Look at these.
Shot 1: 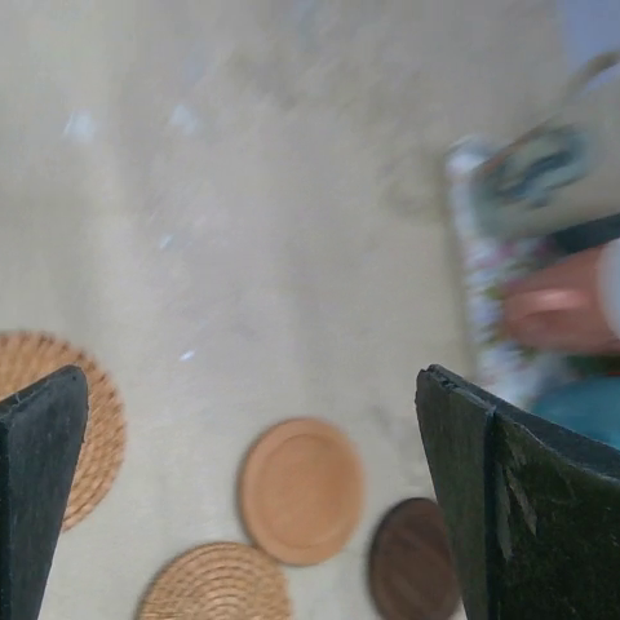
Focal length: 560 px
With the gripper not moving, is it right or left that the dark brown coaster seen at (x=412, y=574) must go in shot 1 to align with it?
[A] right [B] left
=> [B]
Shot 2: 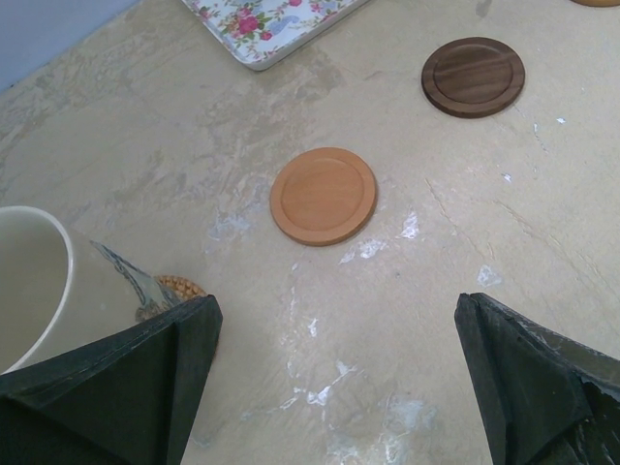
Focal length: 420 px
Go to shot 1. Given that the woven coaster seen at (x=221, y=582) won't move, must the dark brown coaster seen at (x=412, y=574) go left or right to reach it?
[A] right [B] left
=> [B]
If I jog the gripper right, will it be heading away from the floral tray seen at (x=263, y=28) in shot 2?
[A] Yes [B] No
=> [A]
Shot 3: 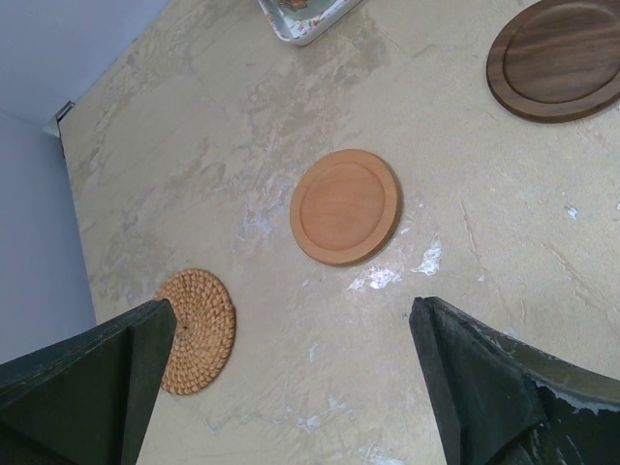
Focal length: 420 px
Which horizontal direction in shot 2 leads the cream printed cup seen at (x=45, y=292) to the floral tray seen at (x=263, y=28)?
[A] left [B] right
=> [B]
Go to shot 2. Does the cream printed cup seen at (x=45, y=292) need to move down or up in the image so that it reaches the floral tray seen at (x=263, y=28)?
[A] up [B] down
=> [A]
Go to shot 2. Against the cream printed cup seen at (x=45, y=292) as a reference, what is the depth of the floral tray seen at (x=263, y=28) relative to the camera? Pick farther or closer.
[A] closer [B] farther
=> [B]
